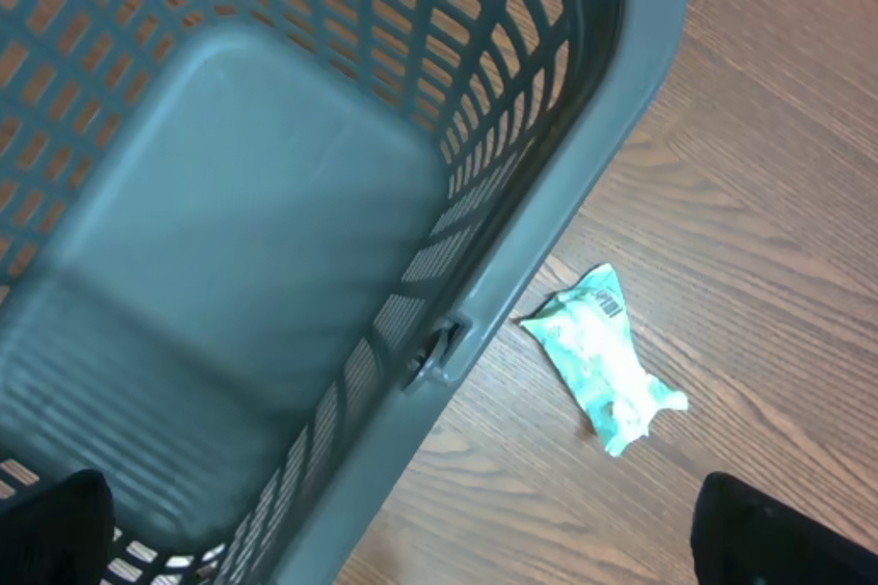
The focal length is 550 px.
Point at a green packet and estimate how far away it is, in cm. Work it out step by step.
Position in the image: (581, 325)
Edges: (563, 291), (651, 421)
Size in the image = sqrt((651 - 563)^2 + (421 - 291)^2) = 157 px
True size: about 12.4 cm
Depth = focal length * true size / size in the image = 550 * 12.4 / 157 = 43.4 cm
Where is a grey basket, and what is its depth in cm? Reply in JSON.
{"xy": [274, 179], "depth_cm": 41.8}
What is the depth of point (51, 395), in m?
0.413
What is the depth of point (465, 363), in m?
0.158
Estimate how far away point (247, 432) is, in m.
0.416
